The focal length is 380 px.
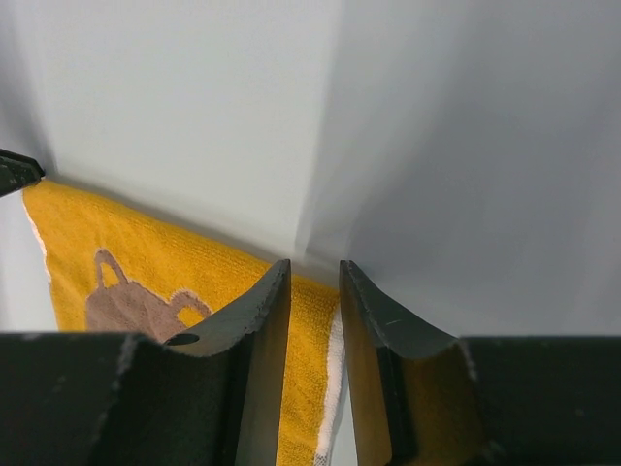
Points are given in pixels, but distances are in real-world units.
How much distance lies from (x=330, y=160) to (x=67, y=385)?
0.415ft

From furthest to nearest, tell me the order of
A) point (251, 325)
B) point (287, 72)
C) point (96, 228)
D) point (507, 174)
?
point (96, 228), point (287, 72), point (507, 174), point (251, 325)

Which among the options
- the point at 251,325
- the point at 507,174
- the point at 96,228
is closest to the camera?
the point at 251,325

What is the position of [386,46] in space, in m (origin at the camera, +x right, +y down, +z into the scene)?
(0.026, -0.061, 0.128)

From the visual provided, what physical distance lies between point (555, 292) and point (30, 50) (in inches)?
13.47

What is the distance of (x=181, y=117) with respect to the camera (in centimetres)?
19.0

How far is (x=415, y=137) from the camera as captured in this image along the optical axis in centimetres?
13.0

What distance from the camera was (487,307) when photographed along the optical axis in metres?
0.13

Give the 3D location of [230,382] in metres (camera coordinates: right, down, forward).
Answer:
(-0.015, 0.030, 0.069)

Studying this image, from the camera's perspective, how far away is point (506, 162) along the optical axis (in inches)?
4.62

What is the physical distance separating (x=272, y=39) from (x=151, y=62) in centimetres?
8.0

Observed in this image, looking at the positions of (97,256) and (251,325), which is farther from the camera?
(97,256)

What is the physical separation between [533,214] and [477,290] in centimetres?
3.3

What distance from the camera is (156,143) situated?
20.4 centimetres

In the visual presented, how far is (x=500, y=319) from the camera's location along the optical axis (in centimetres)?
12.7

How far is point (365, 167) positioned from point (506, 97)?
53 mm

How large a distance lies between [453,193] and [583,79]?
1.91 inches

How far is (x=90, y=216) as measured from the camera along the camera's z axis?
237 mm

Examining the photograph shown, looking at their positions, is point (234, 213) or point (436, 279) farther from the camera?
point (234, 213)

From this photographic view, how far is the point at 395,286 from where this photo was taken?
146 millimetres

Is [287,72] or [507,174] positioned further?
[287,72]

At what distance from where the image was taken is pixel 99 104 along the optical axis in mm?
226

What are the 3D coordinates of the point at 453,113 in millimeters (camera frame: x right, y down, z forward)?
(47, -36, 122)
